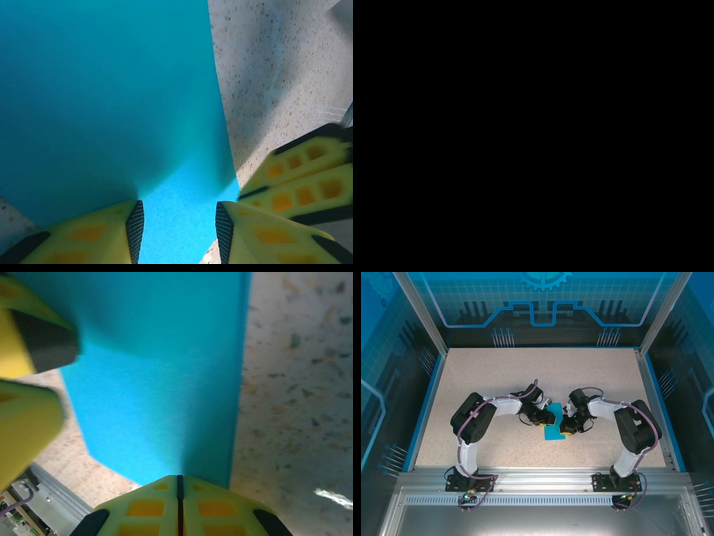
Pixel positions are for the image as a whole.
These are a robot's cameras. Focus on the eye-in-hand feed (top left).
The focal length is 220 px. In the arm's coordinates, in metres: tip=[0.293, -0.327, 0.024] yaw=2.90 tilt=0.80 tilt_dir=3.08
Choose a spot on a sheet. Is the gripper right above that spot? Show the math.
Sheet: at (110, 99)
Going straight down, the gripper lands at: (158, 196)
Offset right in the image: about -0.019 m
Offset up in the image: about 0.050 m
Image right, in the arm's axes = (cos(yaw), sin(yaw)) = (cos(2.90), sin(2.90)) = (-0.971, 0.239)
Image up, in the arm's axes = (-sin(yaw), cos(yaw)) = (-0.239, -0.971)
Move = offset right * image right + offset up * image up = -0.019 * (-0.971, 0.239) + 0.050 * (-0.239, -0.971) = (0.006, -0.053) m
New position = tip + move = (0.293, -0.327) + (0.006, -0.053) = (0.299, -0.380) m
Length of the move = sqrt(0.006^2 + (-0.053)^2) = 0.053 m
Lined up (within 0.02 m)? 0.053 >= 0.02, so no
